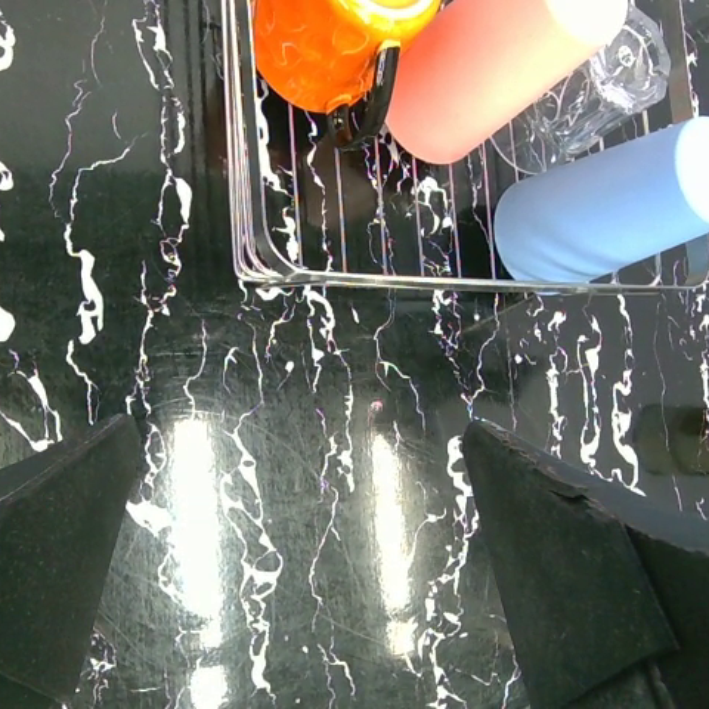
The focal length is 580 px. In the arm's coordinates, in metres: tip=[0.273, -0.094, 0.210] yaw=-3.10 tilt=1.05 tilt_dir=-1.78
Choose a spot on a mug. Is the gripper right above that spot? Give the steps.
Mug: at (321, 45)
Going straight down, the gripper lands at: (165, 433)
Offset right in the picture ≈ 0.056 m
Offset up in the picture ≈ 0.203 m
Picture right, in the arm's axes = (cos(yaw), sin(yaw)) = (cos(-3.10), sin(-3.10)) = (-0.999, -0.042)
Picture up, in the arm's axes = (-sin(yaw), cos(yaw)) = (0.042, -0.999)
Move = offset right × picture right + offset up × picture up = 0.056 × (-0.999, -0.042) + 0.203 × (0.042, -0.999) = (-0.047, -0.205) m
New position = tip + move = (0.273, -0.094) + (-0.047, -0.205) = (0.226, -0.299) m
Distance to move = √((-0.047)² + (-0.205)²) = 0.210 m
Lined up (within 0.02 m)? 0.210 ≥ 0.02, so no
